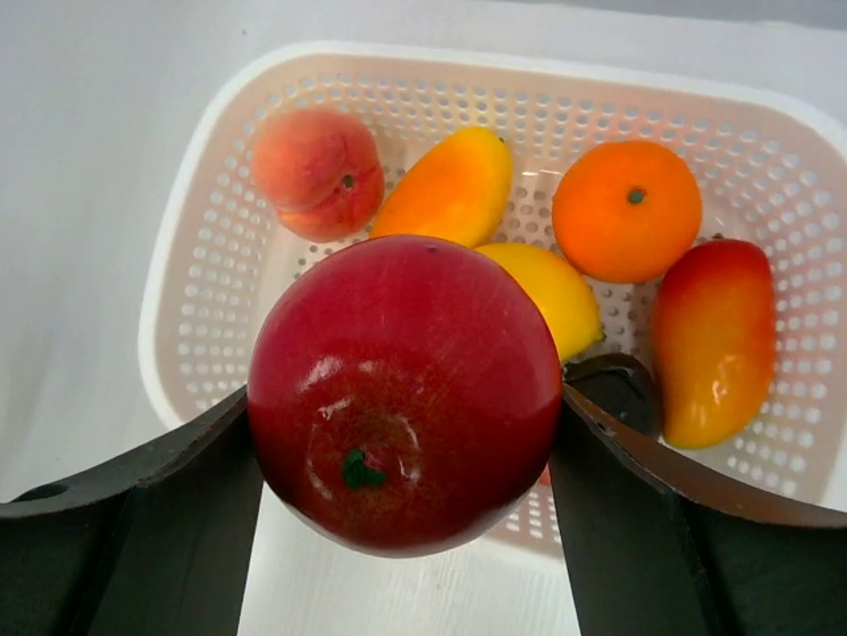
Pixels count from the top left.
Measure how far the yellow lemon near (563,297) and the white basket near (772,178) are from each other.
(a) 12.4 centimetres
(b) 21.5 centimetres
(a)
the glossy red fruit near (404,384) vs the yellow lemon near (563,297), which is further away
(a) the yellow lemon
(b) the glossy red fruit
(a)
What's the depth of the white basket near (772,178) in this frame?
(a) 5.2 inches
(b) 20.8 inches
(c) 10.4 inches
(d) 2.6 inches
(c)
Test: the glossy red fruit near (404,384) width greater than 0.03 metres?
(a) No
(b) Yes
(b)
